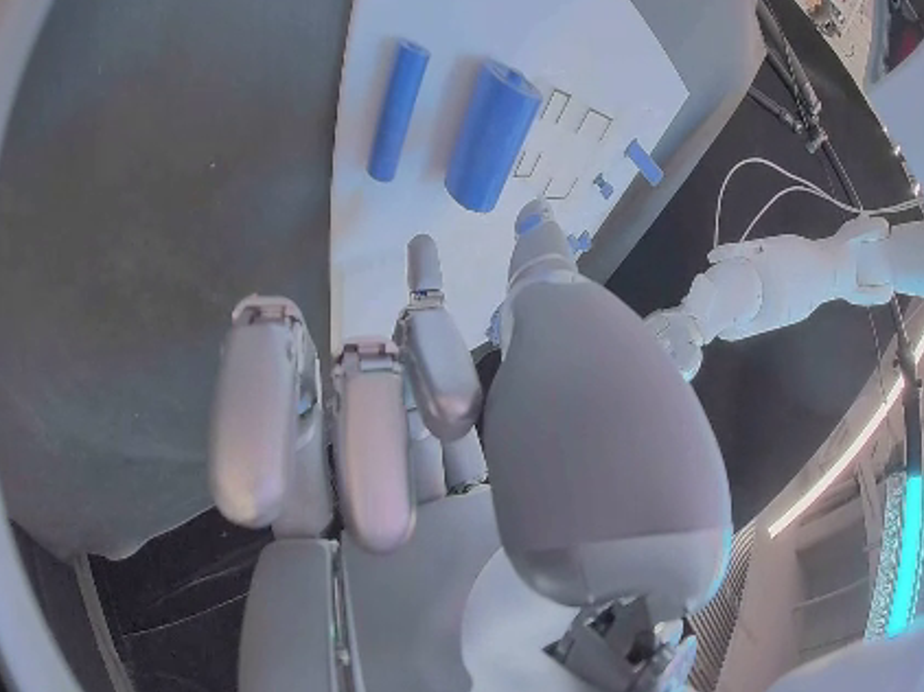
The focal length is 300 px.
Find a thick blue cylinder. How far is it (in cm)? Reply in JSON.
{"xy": [502, 110], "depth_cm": 12.3}
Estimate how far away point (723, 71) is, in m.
0.304
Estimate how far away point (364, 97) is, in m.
0.104
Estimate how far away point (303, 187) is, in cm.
11.7
